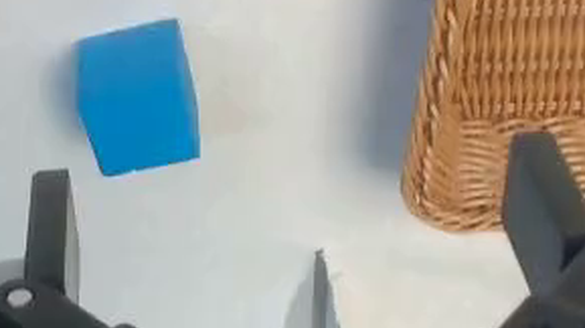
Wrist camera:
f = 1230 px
Is the gripper opening of 0.04 metres too narrow to fit around the blue cube near (138, 106)?
[a] Yes
[b] No
[a]
Horizontal centring check: should the blue cube near (138, 106) move left or right, with the camera held still?
[a] right
[b] left
[a]
